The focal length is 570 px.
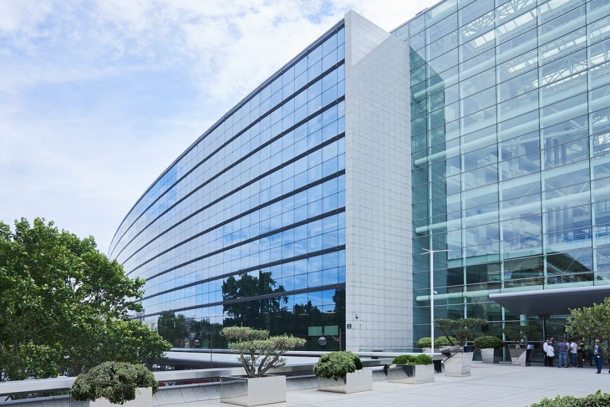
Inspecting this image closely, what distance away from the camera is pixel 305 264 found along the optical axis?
157 feet

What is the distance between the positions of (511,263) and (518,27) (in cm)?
1710

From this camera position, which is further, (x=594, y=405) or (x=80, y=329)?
(x=80, y=329)

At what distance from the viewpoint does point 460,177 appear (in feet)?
143

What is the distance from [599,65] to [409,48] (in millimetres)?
17069

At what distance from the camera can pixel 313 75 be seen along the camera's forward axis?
165ft

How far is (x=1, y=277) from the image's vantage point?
30.4 meters

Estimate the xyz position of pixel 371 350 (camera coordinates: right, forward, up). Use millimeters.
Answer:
(4878, 42000, -10774)

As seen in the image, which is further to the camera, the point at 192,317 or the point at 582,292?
the point at 192,317

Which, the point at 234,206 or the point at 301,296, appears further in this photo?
the point at 234,206

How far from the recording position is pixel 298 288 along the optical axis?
48406 mm

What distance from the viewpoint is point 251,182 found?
5912cm

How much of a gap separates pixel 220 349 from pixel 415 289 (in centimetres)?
2613

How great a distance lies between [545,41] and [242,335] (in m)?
32.0

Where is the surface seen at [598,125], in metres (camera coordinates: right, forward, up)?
(18.47, 35.97, 4.89)

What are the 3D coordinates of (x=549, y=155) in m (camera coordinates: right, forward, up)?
(16.28, 38.00, 3.21)

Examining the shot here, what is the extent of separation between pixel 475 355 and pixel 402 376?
709 inches

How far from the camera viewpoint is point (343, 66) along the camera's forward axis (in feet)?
151

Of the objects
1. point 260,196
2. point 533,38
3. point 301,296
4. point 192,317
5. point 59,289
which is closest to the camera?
point 59,289

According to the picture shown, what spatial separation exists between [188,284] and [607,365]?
52283 mm

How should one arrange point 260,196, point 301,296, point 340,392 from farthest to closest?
point 260,196 → point 301,296 → point 340,392

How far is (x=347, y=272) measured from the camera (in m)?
42.4

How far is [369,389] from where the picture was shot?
21766mm
